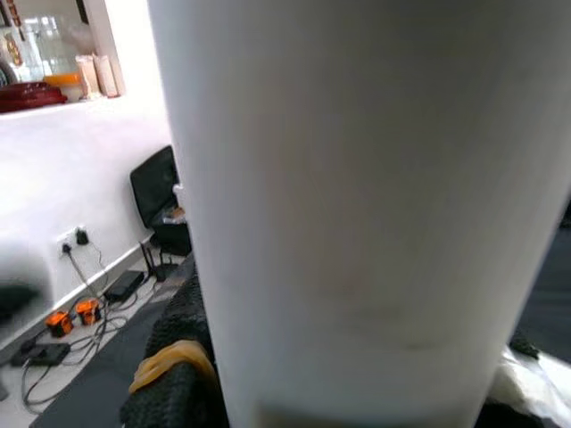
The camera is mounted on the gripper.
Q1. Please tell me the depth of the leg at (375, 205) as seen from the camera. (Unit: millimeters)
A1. About 44 millimeters from the camera.

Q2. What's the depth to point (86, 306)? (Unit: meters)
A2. About 1.149 meters.

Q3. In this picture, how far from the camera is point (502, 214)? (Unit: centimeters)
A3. The depth is 4.6 centimeters.

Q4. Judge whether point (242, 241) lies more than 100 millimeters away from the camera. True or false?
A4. False

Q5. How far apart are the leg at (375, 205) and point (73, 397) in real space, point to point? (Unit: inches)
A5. Best guess: 13.1 inches.

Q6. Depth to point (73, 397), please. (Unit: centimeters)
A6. Looks like 28.1 centimeters.

